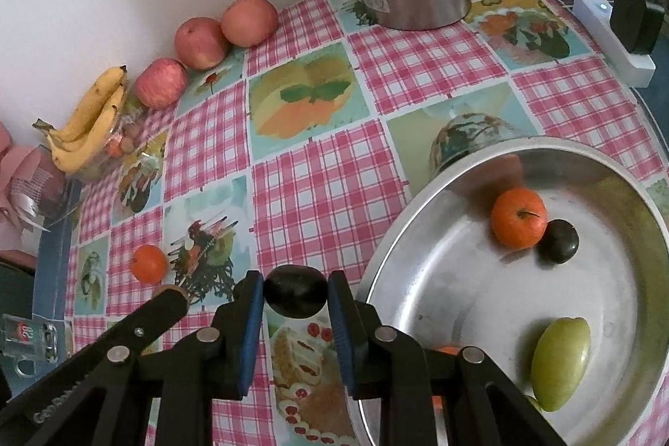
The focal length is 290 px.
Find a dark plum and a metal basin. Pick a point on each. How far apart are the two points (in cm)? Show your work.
Dark plum: at (294, 290), depth ≈ 11.5 cm
Metal basin: at (461, 282), depth ≈ 15.4 cm
Offset across the image ≈ 10.3 cm
Depth offset = 15.4 - 11.5 = 3.9 cm
Distance = √(offset across the image² + depth offset²) = √(10.3² + 3.9²) = 11.0 cm
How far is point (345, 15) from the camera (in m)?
0.29
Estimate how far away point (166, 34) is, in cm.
35.8
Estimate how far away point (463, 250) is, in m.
0.16
